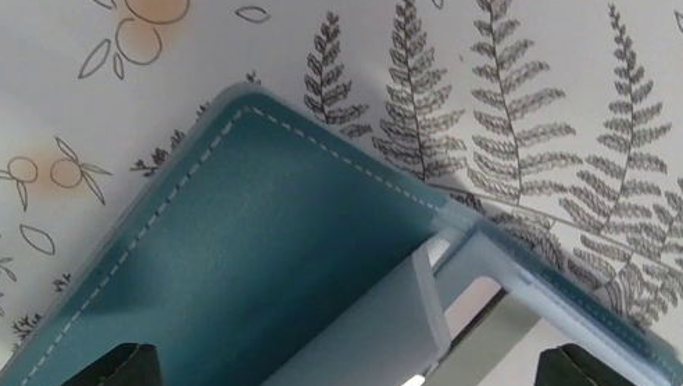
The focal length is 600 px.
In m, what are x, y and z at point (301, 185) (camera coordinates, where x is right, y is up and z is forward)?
(-0.007, 0.001, 0.103)

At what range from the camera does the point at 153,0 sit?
0.12 meters

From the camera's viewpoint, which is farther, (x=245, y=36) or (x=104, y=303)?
(x=245, y=36)

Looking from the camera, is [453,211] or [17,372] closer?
[17,372]

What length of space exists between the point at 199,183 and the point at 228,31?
42 mm

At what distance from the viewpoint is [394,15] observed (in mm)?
127

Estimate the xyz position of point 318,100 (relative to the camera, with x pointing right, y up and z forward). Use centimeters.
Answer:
(-0.5, 2.0, 13.2)

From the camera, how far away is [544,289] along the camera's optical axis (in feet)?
0.48

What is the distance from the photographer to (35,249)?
5.39 inches

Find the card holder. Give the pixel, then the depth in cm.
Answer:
(236,258), 10.6 cm

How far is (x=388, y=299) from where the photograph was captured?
104 mm

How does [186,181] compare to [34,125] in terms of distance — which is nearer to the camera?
[186,181]

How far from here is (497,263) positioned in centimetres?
14.3

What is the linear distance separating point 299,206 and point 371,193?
0.01m

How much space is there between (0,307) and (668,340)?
0.17 meters

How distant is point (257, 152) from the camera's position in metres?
0.10

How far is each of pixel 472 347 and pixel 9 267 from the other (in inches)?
4.33

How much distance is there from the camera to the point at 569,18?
131 mm
